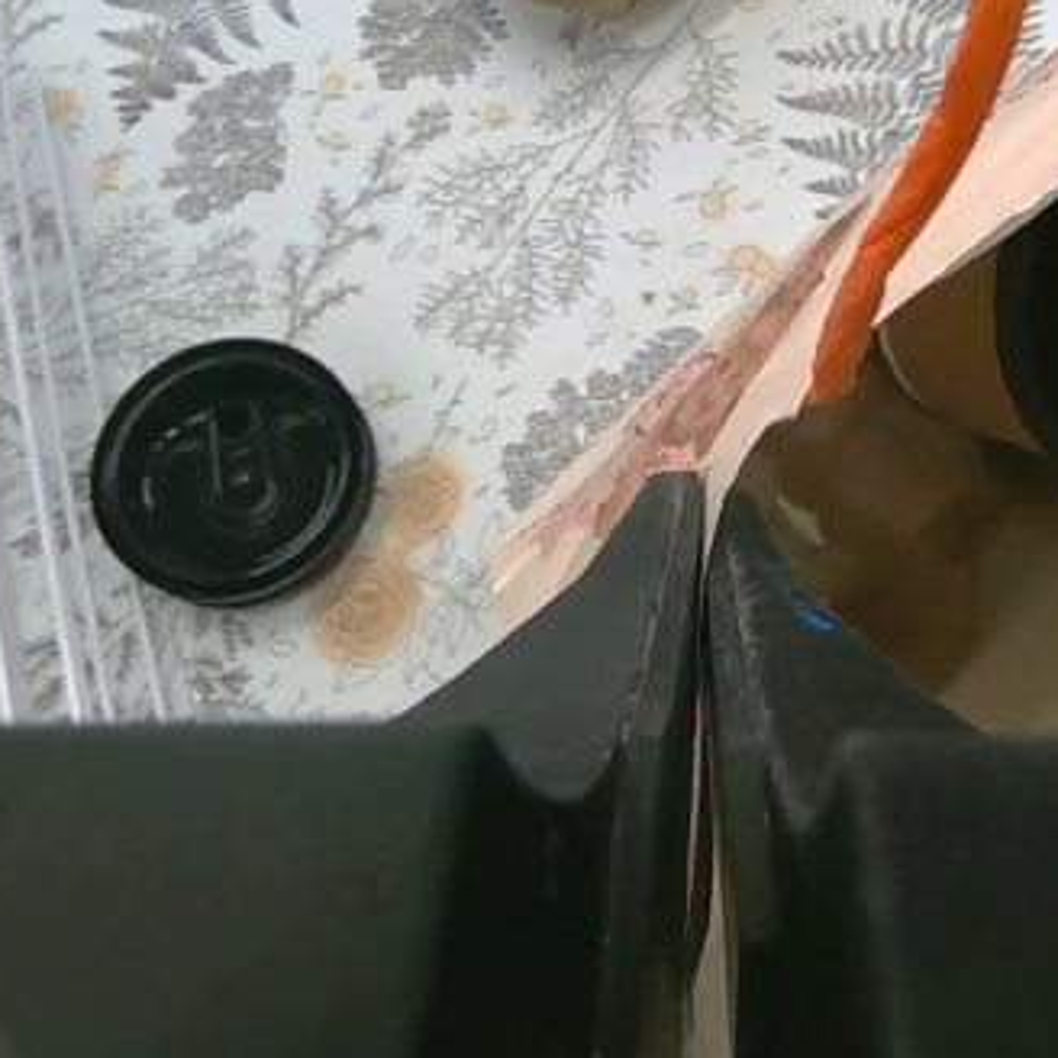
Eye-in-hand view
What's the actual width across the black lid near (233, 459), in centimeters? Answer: roughly 9.0 cm
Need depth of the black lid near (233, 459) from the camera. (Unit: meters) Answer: roughly 0.433 m
